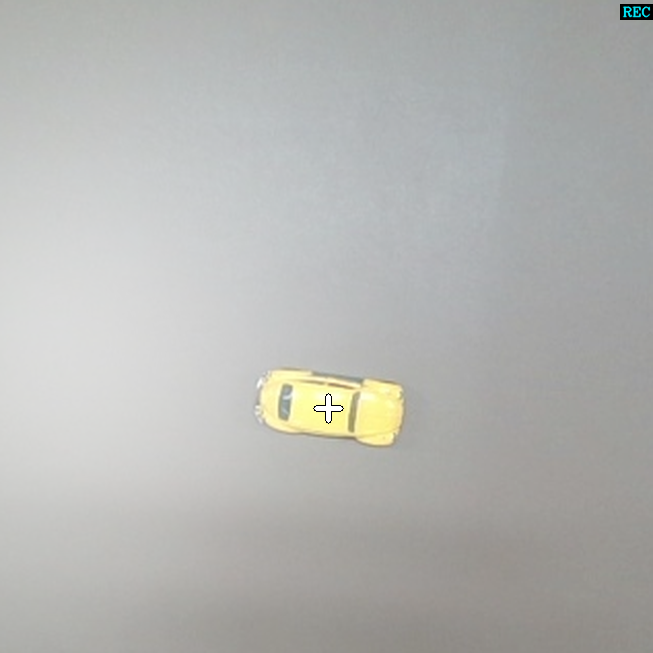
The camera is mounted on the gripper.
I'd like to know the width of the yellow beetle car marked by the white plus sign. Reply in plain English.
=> Maybe 1.8 inches.
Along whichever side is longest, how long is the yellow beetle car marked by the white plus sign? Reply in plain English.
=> Looks like 4.3 inches.
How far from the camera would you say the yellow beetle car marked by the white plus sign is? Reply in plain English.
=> That's 22.6 inches.
